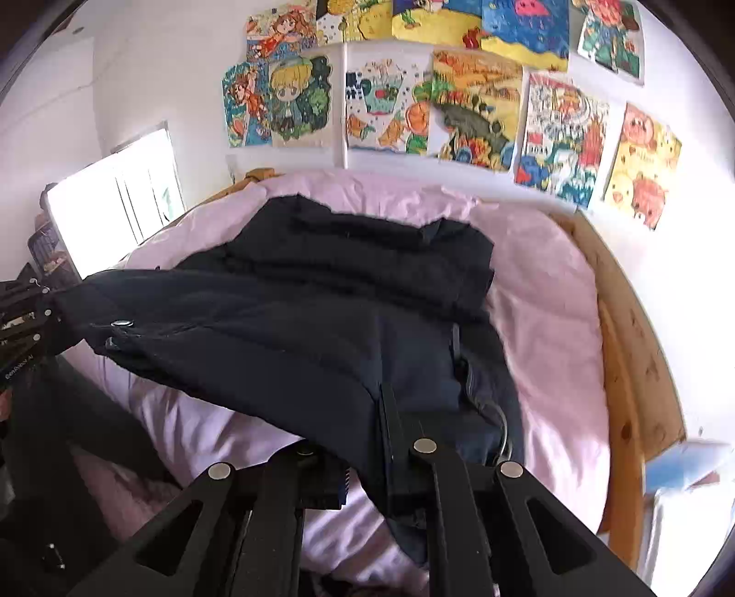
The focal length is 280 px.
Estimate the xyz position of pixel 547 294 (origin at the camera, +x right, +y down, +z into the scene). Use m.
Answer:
(0.313, -0.039, 0.422)

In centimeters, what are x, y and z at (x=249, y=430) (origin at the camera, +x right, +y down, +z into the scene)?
(-11.3, 10.9, 23.7)

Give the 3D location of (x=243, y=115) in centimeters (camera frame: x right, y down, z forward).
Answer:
(-46.5, -75.0, 77.1)

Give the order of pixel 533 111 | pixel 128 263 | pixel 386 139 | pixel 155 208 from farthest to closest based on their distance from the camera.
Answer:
pixel 155 208 → pixel 386 139 → pixel 533 111 → pixel 128 263

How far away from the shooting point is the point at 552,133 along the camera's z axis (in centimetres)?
53.3

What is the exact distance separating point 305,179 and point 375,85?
0.361 meters

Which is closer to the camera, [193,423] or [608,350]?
[193,423]

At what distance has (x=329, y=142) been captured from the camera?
0.783 meters

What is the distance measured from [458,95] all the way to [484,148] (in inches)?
6.85

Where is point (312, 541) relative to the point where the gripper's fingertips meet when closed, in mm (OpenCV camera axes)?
(-47, 149, 46)

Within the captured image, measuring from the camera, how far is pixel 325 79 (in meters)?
0.631

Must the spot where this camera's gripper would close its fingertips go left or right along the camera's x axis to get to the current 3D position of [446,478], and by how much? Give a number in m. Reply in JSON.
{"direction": "right", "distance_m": 0.019}

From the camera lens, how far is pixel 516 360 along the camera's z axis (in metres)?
0.342

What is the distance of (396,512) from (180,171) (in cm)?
155.8

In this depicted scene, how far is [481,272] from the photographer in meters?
0.348

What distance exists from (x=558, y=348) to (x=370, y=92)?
0.809 m

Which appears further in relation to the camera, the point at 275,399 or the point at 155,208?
the point at 155,208

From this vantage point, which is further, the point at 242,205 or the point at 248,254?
the point at 242,205

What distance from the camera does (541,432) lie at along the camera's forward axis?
0.220 meters

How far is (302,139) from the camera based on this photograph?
80.1cm

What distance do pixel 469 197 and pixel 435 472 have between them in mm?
775

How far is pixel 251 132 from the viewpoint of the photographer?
81.8cm

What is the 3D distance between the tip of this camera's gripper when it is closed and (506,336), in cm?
32.0

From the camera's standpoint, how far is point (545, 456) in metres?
0.202

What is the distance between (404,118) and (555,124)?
0.441 meters

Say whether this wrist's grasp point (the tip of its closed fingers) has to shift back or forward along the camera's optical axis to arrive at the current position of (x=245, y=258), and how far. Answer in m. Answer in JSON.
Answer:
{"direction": "forward", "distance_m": 0.230}

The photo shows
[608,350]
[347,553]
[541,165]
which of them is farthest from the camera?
[541,165]
